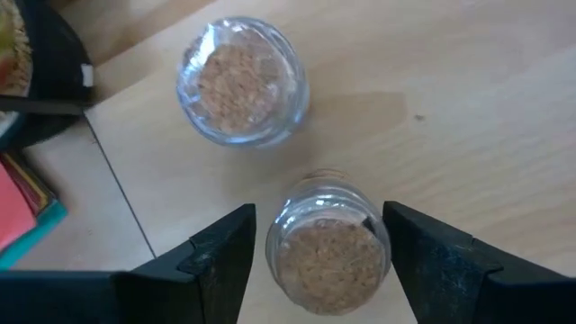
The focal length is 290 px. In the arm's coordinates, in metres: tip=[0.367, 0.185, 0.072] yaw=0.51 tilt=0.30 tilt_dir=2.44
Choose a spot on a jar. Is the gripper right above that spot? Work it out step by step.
Jar: pixel (327, 239)
Where the gripper would land: (316, 215)
Offset right in the image ~ 0.004 m
Offset up in the image ~ 0.000 m
Image right, in the arm's axes = (cos(yaw), sin(yaw)) = (cos(0.51), sin(0.51)) = (0.873, 0.488)
Image up, in the arm's axes = (-sin(yaw), cos(yaw)) = (-0.488, 0.873)
Move = offset right * image right + offset up * image up = 0.004 * (0.873, 0.488) + 0.000 * (-0.488, 0.873) = (0.003, 0.002) m
Target = tip + move = (0.367, 0.185) + (0.003, 0.002) = (0.370, 0.187) m
Distance to move = sqrt(0.003**2 + 0.002**2) = 0.004 m
Lined up (within 0.02 m)? 0.004 < 0.02, so yes
